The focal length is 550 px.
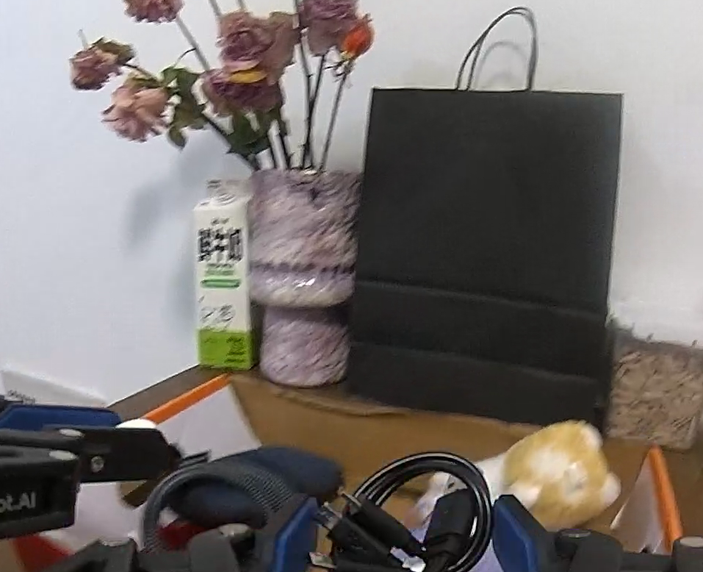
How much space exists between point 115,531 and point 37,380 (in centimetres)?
95.8

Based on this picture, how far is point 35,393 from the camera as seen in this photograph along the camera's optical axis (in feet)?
3.523

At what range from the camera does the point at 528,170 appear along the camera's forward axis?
18.72 inches

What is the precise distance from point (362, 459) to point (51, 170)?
894mm

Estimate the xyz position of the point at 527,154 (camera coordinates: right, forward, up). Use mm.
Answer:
(157, 475, 124)

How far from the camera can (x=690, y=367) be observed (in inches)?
16.94

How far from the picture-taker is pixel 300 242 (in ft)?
1.893

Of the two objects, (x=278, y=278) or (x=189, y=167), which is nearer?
(x=278, y=278)

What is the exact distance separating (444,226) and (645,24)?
337 mm

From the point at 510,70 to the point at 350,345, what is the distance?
36.0cm

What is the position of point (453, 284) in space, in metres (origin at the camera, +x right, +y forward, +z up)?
(0.098, 0.522, 0.003)

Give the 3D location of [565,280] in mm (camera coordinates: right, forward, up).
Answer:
(192, 468, 9)

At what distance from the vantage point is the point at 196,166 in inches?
30.97

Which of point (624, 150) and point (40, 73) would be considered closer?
point (624, 150)

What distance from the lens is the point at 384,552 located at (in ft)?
0.424

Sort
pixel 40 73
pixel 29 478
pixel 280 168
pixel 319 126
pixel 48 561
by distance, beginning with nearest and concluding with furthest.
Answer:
pixel 29 478 → pixel 48 561 → pixel 280 168 → pixel 319 126 → pixel 40 73

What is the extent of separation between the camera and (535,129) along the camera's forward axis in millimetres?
468

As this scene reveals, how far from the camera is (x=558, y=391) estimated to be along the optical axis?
18.99 inches

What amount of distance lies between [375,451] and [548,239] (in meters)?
0.245

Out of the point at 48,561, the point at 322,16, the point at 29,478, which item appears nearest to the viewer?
the point at 29,478

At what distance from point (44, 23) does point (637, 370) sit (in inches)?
47.39

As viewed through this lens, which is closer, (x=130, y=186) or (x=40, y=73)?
(x=130, y=186)

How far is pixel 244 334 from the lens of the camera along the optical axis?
667mm
